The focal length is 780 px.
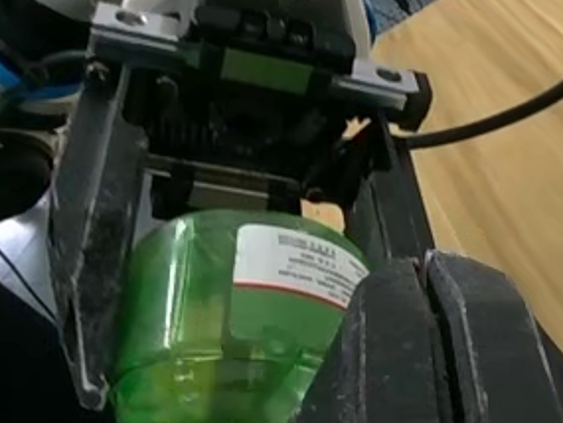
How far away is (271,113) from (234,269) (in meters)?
0.06

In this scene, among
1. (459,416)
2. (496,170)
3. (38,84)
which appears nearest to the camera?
(459,416)

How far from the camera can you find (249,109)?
174mm

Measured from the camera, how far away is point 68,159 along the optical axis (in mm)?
151

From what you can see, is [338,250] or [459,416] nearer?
[459,416]

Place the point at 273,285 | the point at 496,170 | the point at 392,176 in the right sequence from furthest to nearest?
1. the point at 496,170
2. the point at 392,176
3. the point at 273,285

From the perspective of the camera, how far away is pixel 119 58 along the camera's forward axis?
162 millimetres

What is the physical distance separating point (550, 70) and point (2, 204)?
1.310 feet

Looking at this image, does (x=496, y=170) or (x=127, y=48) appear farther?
(x=496, y=170)

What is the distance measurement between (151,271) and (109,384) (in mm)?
19

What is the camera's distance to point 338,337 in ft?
0.26

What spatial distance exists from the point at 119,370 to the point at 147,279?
0.051 ft

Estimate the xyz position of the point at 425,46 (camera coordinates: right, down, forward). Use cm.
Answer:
(12.7, -14.4, 67.3)

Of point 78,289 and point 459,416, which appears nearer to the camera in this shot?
point 459,416

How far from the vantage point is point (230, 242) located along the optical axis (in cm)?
12.8

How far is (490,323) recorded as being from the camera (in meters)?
0.07

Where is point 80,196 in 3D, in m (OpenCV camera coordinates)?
(-0.036, -0.002, 0.143)

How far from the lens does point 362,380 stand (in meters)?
0.07

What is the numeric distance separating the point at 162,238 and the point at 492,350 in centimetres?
7.5

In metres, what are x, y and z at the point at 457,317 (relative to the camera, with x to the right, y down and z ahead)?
(0.017, 0.010, 0.075)

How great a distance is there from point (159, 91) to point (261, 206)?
3.4 centimetres

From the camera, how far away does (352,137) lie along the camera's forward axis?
179 millimetres

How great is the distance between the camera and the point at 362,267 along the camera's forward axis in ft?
0.45
